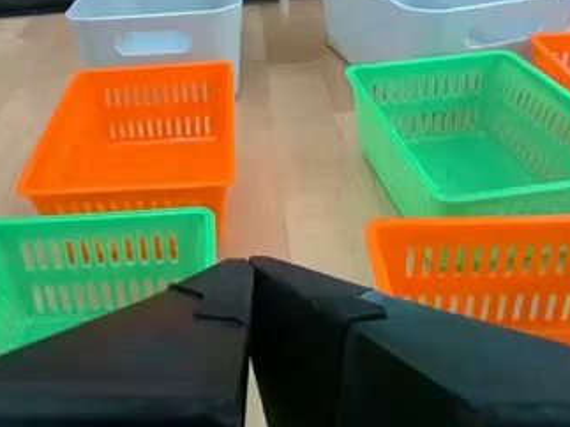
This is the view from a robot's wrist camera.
Depth check: which is nearer the camera, pixel <424, 244> or pixel <385, 124>? Use a full sentence.
In the depth comparison of pixel <424, 244> and pixel <385, 124>, the closer one is pixel <424, 244>.
how far away is pixel <105, 9> from the camera in this shot
Give it in inches. Roughly is fine. Use a full sentence.
The range from the camera to pixel <105, 9> is 21 in.
Need depth of pixel <202, 29> from the camera. Give it in inches. Roughly is fine. Use a full sentence.
Along the camera's viewing axis, pixel <202, 29> is 17 in out.
What is the distance between pixel <424, 244> and pixel <202, 29>, measured point to point? Give it in inches. Roughly is fine. Use a full sentence.
distance from pixel <424, 244> to pixel <202, 29> is roughly 10 in
